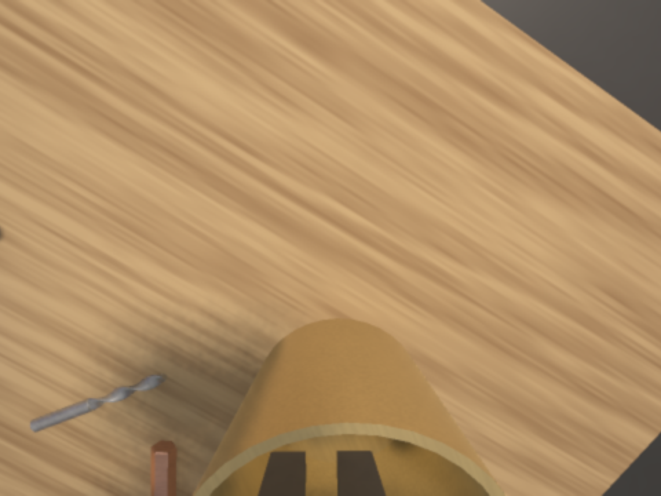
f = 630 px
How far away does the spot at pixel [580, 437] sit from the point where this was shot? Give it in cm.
about 25 centimeters
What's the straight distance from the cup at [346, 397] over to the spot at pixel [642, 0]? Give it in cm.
about 16 centimeters
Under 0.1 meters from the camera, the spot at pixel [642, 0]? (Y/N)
N
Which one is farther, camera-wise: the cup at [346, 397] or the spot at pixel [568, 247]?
the spot at pixel [568, 247]
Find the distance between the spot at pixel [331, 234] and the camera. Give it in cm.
about 23 centimeters
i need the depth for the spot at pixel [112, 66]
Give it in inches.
about 8 inches
